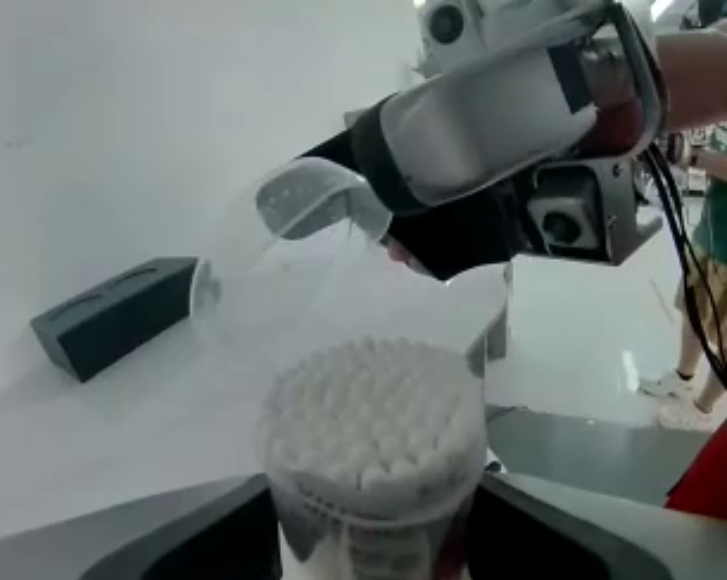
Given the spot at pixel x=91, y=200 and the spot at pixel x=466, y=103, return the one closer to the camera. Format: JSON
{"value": "spot at pixel x=466, y=103"}
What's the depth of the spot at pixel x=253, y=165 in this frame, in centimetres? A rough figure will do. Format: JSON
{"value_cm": 78}
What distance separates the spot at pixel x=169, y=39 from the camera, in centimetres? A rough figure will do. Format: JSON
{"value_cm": 56}
